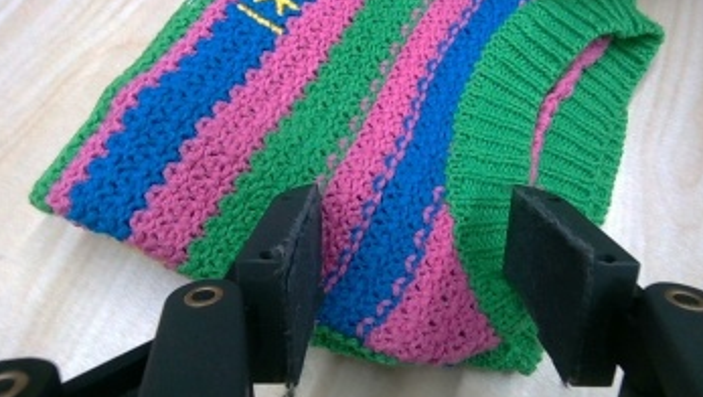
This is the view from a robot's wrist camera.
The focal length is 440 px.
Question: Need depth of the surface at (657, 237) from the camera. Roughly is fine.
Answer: around 119 millimetres

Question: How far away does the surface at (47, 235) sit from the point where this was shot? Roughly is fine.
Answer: around 122 millimetres

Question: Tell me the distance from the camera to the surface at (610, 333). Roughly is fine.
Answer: around 67 millimetres

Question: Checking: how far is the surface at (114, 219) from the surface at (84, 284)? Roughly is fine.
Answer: around 39 millimetres

